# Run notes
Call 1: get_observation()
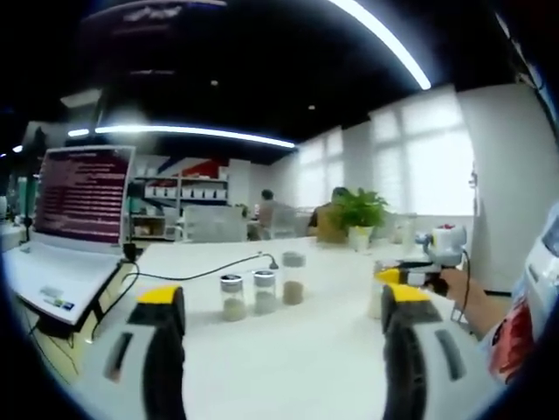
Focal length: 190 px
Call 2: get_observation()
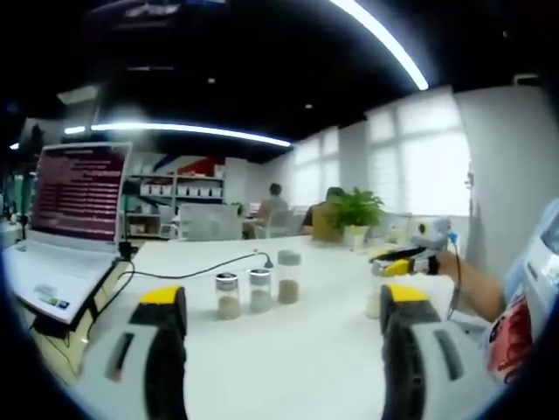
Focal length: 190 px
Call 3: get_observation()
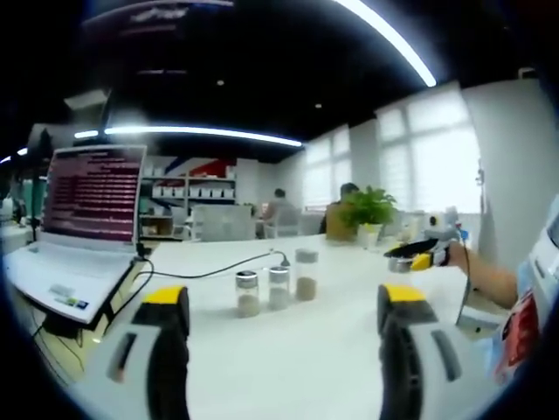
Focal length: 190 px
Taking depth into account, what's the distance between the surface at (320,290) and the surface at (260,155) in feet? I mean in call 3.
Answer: 18.4 ft
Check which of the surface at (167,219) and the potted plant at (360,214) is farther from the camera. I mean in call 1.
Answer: the surface at (167,219)
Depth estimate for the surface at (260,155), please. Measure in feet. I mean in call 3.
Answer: 18.6 ft
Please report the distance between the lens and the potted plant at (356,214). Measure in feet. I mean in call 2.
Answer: 3.5 ft
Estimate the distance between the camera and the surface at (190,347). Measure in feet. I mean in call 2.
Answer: 0.7 ft
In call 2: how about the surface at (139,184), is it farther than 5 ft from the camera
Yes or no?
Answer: yes
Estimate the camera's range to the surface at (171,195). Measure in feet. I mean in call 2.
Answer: 14.1 ft
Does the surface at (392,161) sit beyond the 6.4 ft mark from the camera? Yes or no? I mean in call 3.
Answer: yes
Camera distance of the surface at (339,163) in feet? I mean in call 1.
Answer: 11.1 ft
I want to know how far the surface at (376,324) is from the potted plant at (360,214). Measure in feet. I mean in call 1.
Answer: 2.8 ft
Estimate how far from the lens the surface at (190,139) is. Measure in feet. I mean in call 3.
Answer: 14.3 ft
